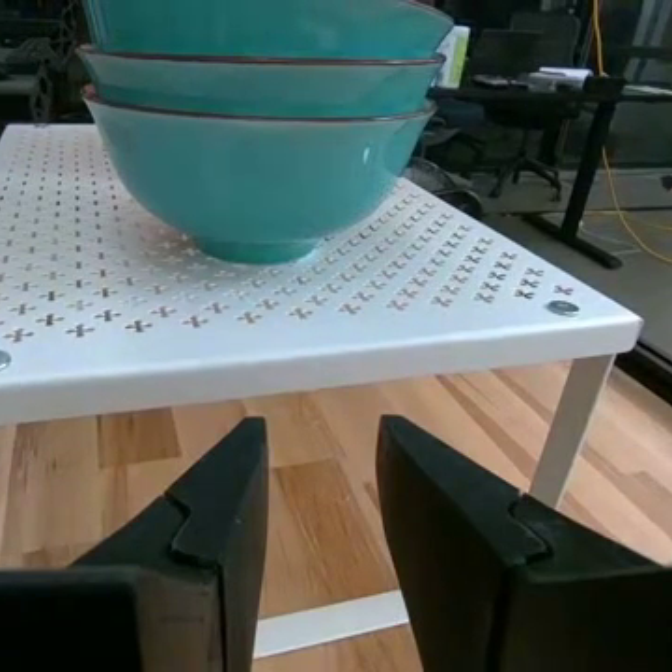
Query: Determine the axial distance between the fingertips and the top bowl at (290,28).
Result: 2.9 in forward.
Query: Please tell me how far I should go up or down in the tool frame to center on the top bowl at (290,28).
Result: 3.0 in up.
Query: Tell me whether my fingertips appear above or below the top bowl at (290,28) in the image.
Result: Below.
